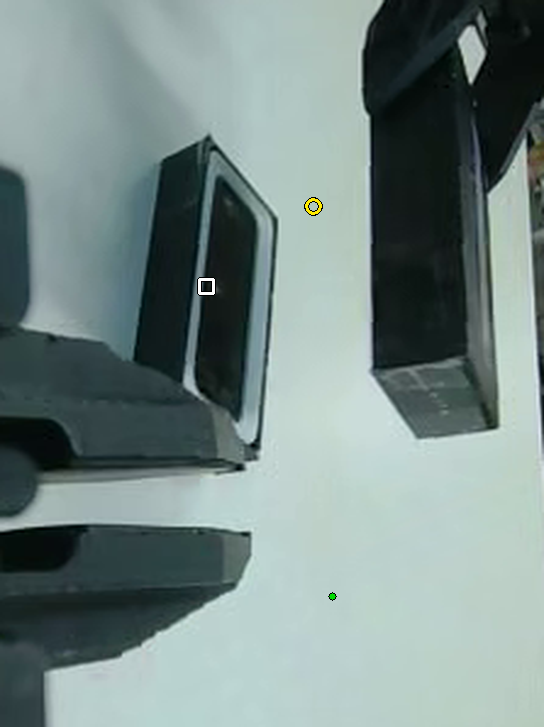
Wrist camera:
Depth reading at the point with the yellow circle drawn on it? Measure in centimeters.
39.4

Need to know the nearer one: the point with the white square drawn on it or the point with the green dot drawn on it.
point with the white square drawn on it

